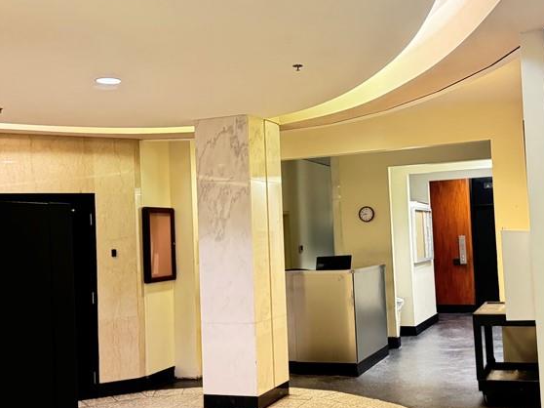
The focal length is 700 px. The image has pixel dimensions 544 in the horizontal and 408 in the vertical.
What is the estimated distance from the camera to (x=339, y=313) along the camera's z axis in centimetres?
830

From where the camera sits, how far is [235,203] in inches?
257

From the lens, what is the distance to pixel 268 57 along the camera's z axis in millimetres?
4564

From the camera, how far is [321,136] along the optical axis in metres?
8.78

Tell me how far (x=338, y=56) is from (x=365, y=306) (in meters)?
4.71

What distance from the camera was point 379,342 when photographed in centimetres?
903

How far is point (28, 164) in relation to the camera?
7.25 m

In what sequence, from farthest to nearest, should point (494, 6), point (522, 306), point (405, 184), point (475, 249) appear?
point (475, 249), point (405, 184), point (522, 306), point (494, 6)

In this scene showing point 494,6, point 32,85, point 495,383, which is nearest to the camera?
point 494,6

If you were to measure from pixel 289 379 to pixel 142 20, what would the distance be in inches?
188

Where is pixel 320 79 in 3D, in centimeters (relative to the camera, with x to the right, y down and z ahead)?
(36, -93, 522)

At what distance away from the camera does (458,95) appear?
7124 mm

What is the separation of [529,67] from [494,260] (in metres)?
10.6

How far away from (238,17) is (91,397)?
5.04 meters

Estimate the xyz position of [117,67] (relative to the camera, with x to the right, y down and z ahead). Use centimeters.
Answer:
(-103, -91, 470)

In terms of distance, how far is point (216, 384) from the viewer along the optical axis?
6.56m

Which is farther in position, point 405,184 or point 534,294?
point 405,184

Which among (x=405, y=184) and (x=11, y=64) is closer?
(x=11, y=64)

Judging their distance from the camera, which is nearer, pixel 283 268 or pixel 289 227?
pixel 283 268

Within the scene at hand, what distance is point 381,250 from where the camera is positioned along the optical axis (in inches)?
408

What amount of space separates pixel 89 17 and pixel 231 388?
3.93 m

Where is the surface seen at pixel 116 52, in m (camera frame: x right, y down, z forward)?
(-0.96, -0.93, 4.33)

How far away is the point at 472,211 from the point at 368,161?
4.66 m
